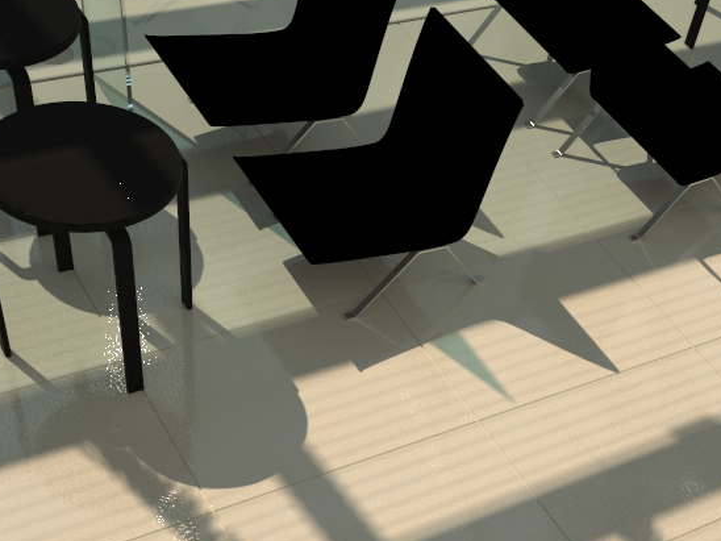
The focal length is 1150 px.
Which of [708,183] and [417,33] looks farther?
[417,33]

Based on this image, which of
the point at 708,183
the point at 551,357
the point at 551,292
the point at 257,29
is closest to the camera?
the point at 551,357

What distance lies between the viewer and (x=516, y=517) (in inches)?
165

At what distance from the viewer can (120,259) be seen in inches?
161

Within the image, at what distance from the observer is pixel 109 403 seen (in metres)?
4.44

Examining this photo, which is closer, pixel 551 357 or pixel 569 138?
pixel 551 357

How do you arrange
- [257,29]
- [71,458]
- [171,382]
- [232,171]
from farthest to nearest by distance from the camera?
[257,29]
[232,171]
[171,382]
[71,458]

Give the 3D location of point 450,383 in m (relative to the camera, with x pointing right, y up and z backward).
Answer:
(0.36, -0.45, -4.71)

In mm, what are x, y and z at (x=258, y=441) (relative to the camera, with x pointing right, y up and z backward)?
(-390, -635, -4367)

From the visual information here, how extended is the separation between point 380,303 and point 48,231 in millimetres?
1415

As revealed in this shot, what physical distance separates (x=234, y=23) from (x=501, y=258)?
1923 mm

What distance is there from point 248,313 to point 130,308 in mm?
743

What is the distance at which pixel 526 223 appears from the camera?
18.2 ft

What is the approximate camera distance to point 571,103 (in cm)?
637

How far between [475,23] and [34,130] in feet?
10.5

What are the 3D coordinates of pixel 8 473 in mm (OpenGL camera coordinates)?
(-1249, -713, -4140)

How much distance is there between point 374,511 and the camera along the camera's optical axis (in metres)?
4.16

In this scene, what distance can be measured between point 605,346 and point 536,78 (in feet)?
6.64

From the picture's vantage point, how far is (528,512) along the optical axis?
4222 millimetres

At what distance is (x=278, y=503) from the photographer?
163 inches

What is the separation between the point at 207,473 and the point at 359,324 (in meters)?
1.03

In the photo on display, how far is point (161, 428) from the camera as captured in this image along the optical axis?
4.37m

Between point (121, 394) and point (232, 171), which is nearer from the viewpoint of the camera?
point (121, 394)
